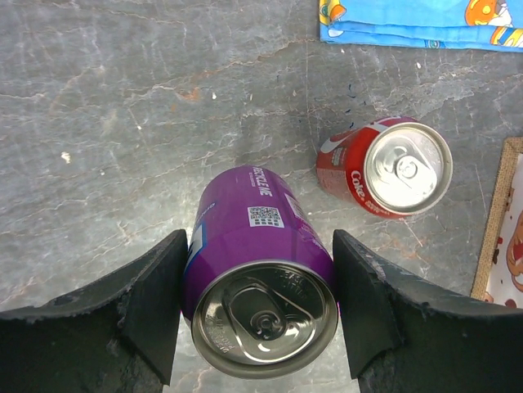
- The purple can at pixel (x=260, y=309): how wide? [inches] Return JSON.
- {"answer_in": 2.2}
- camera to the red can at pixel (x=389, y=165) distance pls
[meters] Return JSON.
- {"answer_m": 0.185}
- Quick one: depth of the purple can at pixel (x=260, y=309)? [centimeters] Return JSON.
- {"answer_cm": 11.0}
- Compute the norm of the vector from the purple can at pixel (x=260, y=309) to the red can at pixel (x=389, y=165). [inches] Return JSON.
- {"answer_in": 4.7}
